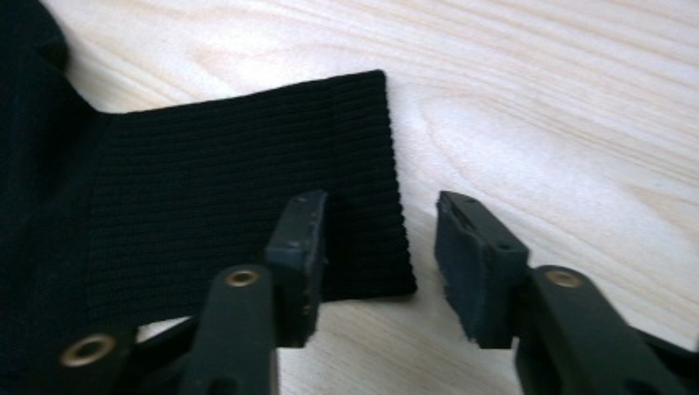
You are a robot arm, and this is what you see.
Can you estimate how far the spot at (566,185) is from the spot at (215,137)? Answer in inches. Best guess: 4.4 in.
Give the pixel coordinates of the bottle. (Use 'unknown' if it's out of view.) unknown
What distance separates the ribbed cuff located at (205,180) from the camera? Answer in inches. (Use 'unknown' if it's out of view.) Maybe 4.2 in.
